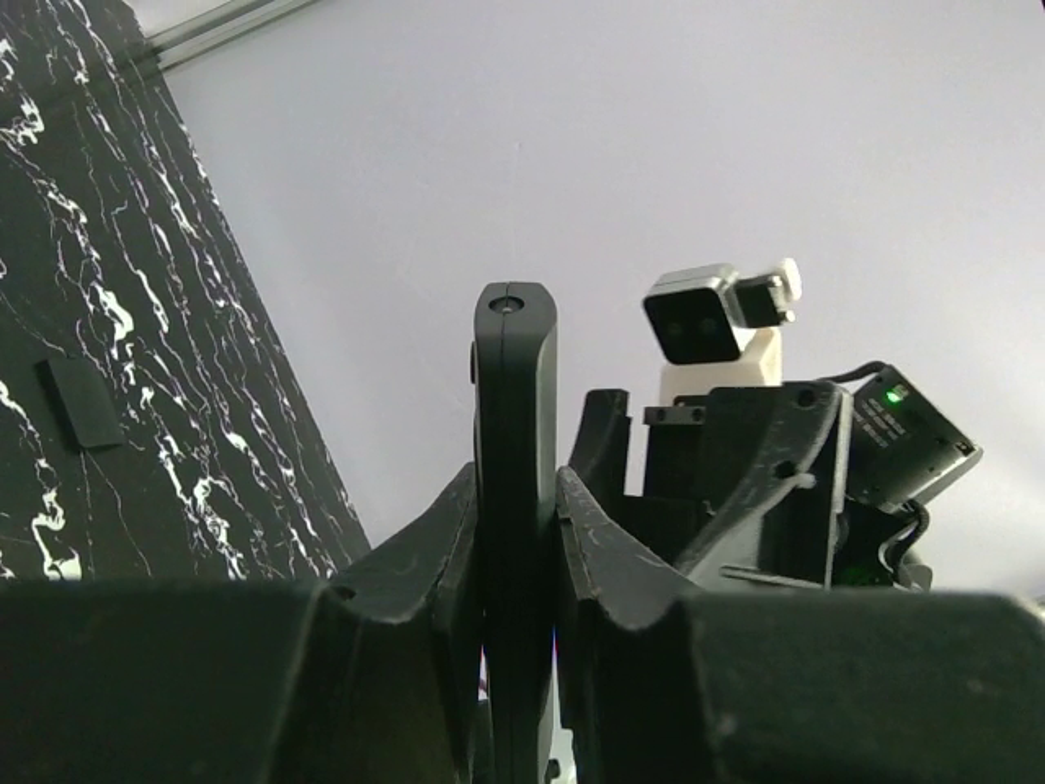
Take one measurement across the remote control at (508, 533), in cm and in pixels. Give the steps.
Actual size ≈ 1.2 cm
Opposite edges: (479, 533), (552, 533)
Apparent size = 552 − 479 = 73 px
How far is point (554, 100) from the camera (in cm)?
73.9
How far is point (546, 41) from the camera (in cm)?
73.1
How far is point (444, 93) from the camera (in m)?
0.742
